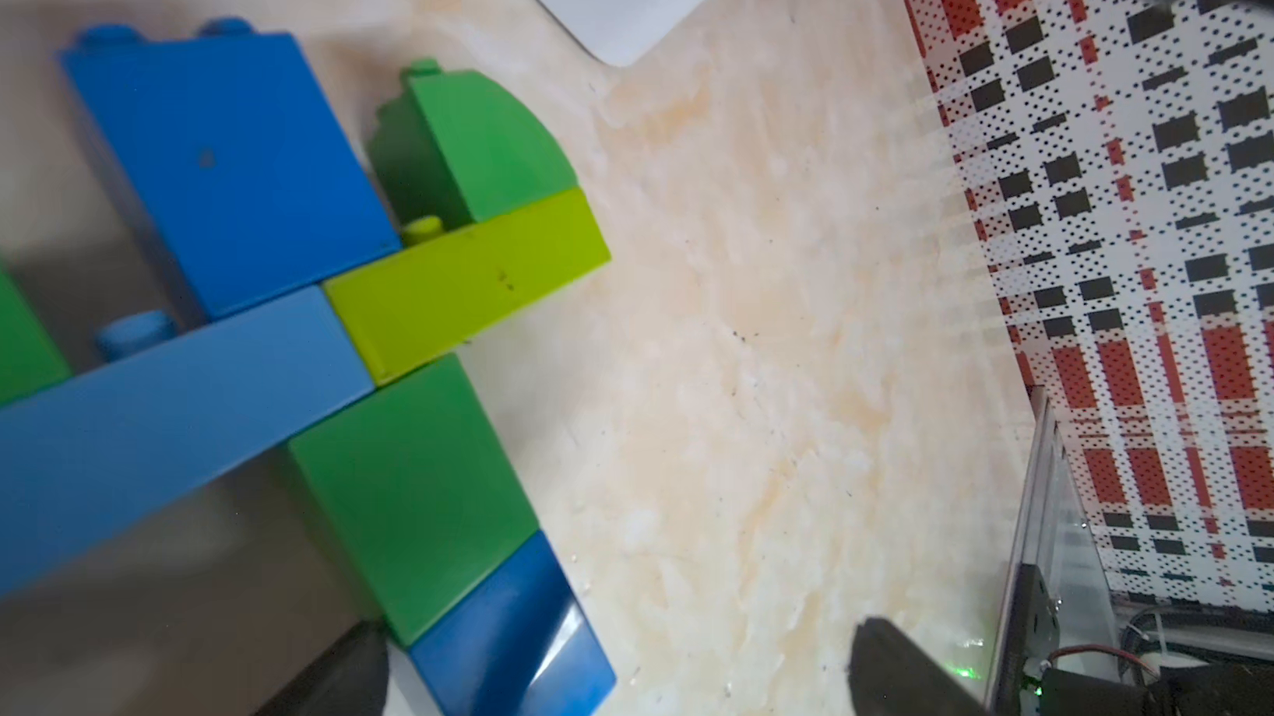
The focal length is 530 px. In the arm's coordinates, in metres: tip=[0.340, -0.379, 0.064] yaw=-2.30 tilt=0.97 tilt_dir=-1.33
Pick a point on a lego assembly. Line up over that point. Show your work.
Lego assembly: at (347, 344)
Spot straight below the gripper: (564, 633)
Offset right in the image ≈ -0.048 m
Offset up in the image ≈ 0.048 m
Image right, in the arm's axes = (cos(yaw), sin(yaw)) = (cos(-2.30), sin(-2.30)) = (-0.666, -0.746)
Image up, in the arm's axes = (-sin(yaw), cos(yaw)) = (0.746, -0.666)
Move = offset right × image right + offset up × image up = -0.048 × (-0.666, -0.746) + 0.048 × (0.746, -0.666) = (0.068, 0.004) m
New position = tip + move = (0.340, -0.379) + (0.068, 0.004) = (0.408, -0.375) m
Length of the move = √(0.068² + 0.004²) = 0.068 m
Lined up already (within 0.02 m)? 0.068 ≥ 0.02, so no
